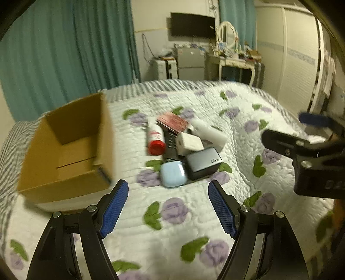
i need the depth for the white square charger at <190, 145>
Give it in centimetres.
About 26.4cm
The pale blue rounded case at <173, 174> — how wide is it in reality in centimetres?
About 4.8cm
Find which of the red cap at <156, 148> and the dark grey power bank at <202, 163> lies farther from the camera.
The red cap
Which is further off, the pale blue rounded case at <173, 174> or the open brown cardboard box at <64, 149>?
The open brown cardboard box
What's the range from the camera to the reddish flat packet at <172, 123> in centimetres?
About 32.8cm
